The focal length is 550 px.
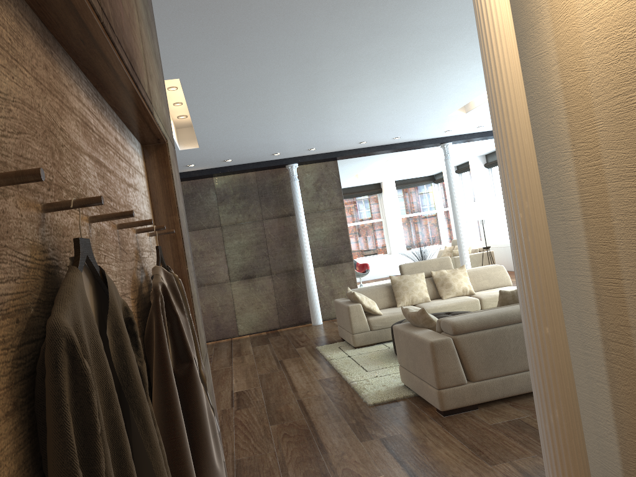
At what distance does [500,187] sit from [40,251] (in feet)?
46.5

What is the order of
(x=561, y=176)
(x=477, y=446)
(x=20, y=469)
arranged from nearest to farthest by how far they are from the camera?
(x=20, y=469), (x=561, y=176), (x=477, y=446)

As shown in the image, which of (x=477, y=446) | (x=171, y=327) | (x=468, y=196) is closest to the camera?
(x=171, y=327)

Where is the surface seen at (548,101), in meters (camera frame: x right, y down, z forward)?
(1.10, -0.65, 2.63)

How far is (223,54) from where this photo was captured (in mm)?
4213

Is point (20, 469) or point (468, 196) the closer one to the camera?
point (20, 469)

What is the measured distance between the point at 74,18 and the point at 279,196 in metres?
8.98

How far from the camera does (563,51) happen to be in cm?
246

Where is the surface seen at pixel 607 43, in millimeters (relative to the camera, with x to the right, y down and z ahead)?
(1153, -775, 2191)

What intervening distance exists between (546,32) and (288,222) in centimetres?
771

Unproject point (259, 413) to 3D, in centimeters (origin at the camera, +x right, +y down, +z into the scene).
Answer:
(-54, 160, 502)

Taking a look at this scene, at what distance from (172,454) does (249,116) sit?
5189 millimetres

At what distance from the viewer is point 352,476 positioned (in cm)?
340

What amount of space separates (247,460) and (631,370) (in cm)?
264

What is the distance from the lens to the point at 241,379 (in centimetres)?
653

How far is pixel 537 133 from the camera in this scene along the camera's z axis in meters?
2.76

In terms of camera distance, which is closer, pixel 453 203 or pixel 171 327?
pixel 171 327

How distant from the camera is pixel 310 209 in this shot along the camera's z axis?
10141 millimetres

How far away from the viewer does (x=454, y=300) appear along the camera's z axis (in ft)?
24.5

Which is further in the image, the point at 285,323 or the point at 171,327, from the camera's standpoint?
the point at 285,323

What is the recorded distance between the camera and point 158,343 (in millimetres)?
1557

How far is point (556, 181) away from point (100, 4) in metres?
2.21

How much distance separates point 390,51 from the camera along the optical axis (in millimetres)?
4795
